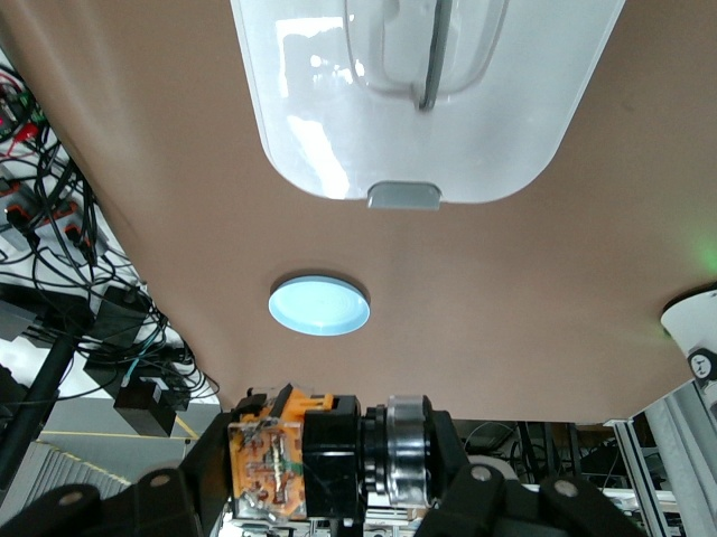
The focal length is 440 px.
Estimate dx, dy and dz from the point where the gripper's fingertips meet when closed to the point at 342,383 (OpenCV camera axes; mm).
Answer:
(-37, 229, 944)

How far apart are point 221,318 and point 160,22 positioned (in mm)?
569

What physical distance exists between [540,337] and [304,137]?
2.374ft

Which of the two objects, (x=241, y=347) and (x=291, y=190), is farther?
(x=241, y=347)

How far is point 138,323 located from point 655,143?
3.009ft

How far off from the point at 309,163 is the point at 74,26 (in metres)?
0.296

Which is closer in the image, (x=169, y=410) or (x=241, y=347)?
(x=241, y=347)

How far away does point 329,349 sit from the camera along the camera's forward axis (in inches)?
37.81

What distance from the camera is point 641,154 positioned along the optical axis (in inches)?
20.49

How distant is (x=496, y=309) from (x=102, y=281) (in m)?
0.731

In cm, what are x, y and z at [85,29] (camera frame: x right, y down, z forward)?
(-27.5, -24.0, 42.8)

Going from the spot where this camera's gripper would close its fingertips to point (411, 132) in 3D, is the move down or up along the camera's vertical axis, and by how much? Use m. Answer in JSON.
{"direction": "up", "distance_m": 0.165}

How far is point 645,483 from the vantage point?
120.9cm

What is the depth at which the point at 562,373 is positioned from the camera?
3.319 ft

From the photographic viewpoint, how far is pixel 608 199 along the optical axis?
0.580 m

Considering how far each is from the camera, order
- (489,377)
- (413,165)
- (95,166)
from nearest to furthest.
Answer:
1. (413,165)
2. (95,166)
3. (489,377)

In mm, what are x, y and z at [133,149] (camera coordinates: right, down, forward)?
(-287, -153, 544)

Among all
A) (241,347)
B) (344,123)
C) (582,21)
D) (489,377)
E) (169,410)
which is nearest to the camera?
(582,21)

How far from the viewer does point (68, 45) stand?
1.450 feet

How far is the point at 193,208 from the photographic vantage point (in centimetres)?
62.5

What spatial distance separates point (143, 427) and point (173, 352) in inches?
11.26

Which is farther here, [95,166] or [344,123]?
[95,166]

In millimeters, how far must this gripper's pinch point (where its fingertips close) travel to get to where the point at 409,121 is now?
237

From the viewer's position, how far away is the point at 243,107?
19.39 inches

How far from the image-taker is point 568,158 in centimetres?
53.0

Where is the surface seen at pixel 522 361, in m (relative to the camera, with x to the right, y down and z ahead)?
(0.364, 0.207, 0.973)

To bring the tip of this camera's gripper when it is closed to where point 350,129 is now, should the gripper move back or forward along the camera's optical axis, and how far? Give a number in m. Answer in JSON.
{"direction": "forward", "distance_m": 0.164}
